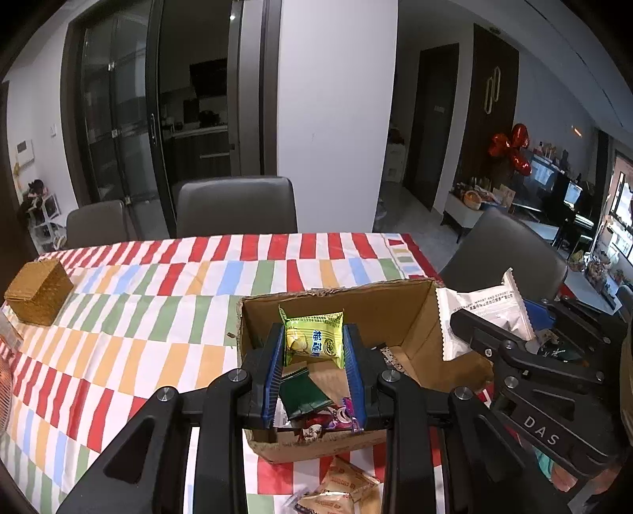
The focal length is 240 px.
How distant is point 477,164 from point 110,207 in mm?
2829

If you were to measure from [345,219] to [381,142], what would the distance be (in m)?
0.519

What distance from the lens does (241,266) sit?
51.1 cm

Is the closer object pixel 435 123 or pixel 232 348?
pixel 232 348

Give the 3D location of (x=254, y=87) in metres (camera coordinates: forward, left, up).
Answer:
(1.020, 0.319, 0.981)

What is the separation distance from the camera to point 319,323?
0.396 ft

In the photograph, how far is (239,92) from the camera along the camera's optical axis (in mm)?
1096

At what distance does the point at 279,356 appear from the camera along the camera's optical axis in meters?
0.096

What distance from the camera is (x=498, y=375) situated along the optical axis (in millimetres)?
81

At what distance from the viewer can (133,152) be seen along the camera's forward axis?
1122 millimetres

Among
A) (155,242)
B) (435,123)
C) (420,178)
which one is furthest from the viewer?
(420,178)

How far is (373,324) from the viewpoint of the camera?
0.304m

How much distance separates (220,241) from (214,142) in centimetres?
290.9

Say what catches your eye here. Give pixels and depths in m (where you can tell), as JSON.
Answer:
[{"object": "open cardboard box", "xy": [411, 316], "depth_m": 0.311}, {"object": "woven basket box", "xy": [38, 291]}, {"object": "table", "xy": [158, 284], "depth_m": 0.451}, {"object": "yellow-green snack packet", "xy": [314, 337], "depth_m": 0.116}]

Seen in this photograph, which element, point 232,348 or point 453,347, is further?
point 232,348

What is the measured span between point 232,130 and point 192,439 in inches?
61.19

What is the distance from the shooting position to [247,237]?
602 millimetres

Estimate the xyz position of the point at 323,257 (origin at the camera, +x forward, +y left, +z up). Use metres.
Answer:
(0.552, -0.022, 0.027)
